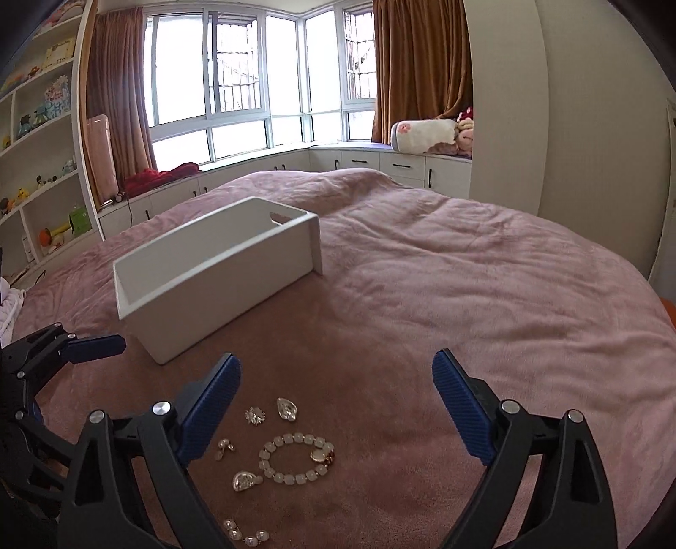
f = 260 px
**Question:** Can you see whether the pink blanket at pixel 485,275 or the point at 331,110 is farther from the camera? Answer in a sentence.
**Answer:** Given the pink blanket at pixel 485,275 and the point at 331,110, the farther one from the lens is the point at 331,110.

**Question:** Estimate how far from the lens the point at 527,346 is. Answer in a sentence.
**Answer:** From the viewpoint of this photo, the point at 527,346 is 25.8 cm away.

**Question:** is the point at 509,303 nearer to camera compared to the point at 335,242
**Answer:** yes

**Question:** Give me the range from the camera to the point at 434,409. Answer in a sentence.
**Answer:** In this image, the depth of the point at 434,409 is roughly 22.1 cm.

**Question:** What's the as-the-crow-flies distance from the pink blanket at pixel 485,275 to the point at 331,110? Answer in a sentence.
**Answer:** From the pink blanket at pixel 485,275 to the point at 331,110 it is 272.5 cm.

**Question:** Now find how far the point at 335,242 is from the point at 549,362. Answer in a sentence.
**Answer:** In the real scene, the point at 549,362 and the point at 335,242 are separated by 41.1 cm, point to point.

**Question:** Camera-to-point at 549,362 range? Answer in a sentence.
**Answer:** Along the camera's viewing axis, the point at 549,362 is 22.8 cm out.

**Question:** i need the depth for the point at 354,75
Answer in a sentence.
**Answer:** The estimated depth of the point at 354,75 from the camera is 218.9 cm.

